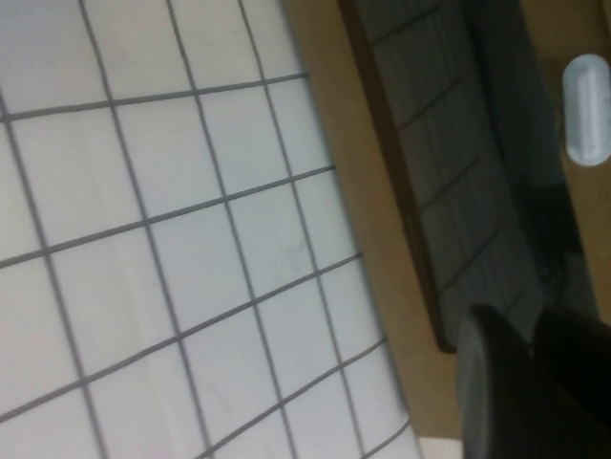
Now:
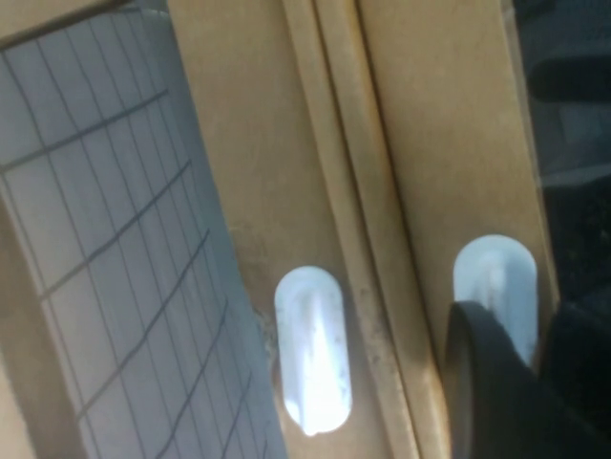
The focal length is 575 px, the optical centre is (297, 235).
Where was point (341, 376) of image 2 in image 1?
[607, 124]
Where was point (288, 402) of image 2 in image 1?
[570, 148]
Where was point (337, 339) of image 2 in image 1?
[605, 100]
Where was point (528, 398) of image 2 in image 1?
on the gripper
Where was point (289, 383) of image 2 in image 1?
[572, 134]
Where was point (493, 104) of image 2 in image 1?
out of view
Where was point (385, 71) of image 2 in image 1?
out of view
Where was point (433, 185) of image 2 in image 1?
out of view
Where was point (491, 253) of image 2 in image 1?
out of view
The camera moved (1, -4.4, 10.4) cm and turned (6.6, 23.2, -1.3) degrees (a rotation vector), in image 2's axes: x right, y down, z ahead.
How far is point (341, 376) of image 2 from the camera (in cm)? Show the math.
In image 1: (607, 124)
Lens distortion: small
Corrected for the turn = (607, 124) rotated by (-6.6, -23.2, 1.3) degrees = (348, 205)
Disparity in y = 205 - 376 = -171 px
Pixels from centre = 205 - 235 = -30 px
Depth = (focal length * move down - pixels from centre * move ahead) / disparity = (575 * (-4.4) - (-30) * 10.4) / (-171) = (-2530 - (-312)) / (-171) = -2218 / (-171) = 13.0 cm
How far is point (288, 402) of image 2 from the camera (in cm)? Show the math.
In image 1: (570, 148)
Lens distortion: small
Corrected for the turn = (570, 148) rotated by (-6.6, -23.2, 1.3) degrees = (319, 224)
Disparity in y = 224 - 402 = -178 px
Pixels from centre = 224 - 235 = -11 px
Depth = (focal length * move down - pixels from centre * move ahead) / disparity = (575 * (-4.4) - (-11) * 10.4) / (-178) = (-2530 - (-114.4)) / (-178) = -2415.6 / (-178) = 13.6 cm
